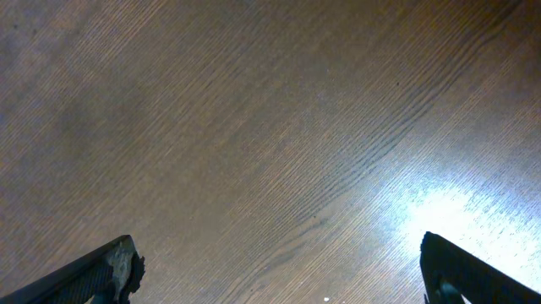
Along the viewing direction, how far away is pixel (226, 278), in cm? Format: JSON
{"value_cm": 28.6}
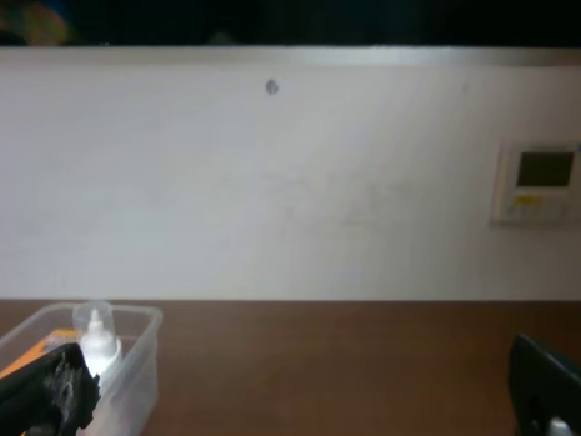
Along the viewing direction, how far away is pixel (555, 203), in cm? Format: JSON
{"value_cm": 63.8}
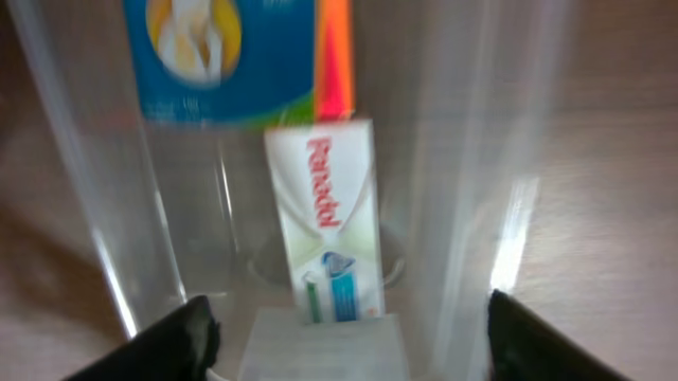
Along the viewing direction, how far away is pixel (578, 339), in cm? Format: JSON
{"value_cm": 25.1}
